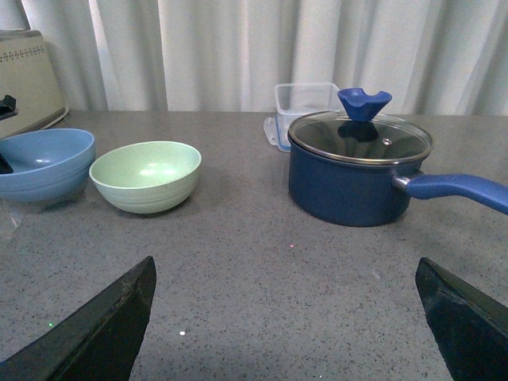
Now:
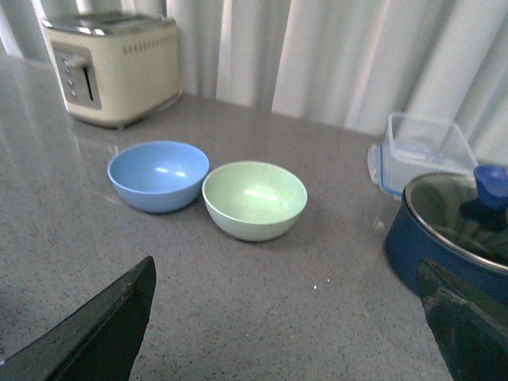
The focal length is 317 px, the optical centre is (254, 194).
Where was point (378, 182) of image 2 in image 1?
[276, 144]
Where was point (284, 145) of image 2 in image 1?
[184, 134]
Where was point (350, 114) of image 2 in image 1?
[243, 98]
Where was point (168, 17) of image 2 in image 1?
[31, 30]
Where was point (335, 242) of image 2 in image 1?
[242, 198]
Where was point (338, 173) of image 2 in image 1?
[239, 145]
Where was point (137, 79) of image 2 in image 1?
[6, 95]
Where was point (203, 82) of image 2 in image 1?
[91, 95]
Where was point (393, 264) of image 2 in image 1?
[297, 201]
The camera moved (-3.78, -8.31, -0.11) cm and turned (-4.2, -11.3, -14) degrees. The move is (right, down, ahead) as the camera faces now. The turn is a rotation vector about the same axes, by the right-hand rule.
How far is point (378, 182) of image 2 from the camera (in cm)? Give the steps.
Same point in image 1: (276, 144)
Lens distortion: small
Without the rotation = (276, 144) rotated by (4.2, 11.3, 14) degrees = (356, 133)
Disparity in y = 133 - 182 = -49 px
Pixels from centre = 133 - 194 = -61 px
Depth = (focal length * move down - pixels from centre * move ahead) / disparity = (317 * (-8.31) - (-61) * (-0.11)) / (-49) = (-2634.27 - 6.71) / (-49) = -2640.98 / (-49) = 53.9 cm
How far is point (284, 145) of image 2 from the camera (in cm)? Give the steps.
Same point in image 1: (184, 134)
Lens distortion: small
Without the rotation = (184, 134) rotated by (4.2, 11.3, 14) degrees = (266, 103)
Disparity in y = 103 - 145 = -42 px
Pixels from centre = 103 - 194 = -91 px
Depth = (focal length * move down - pixels from centre * move ahead) / disparity = (317 * (-8.31) - (-91) * (-0.11)) / (-42) = (-2634.27 - 10.01) / (-42) = -2644.28 / (-42) = 63.0 cm
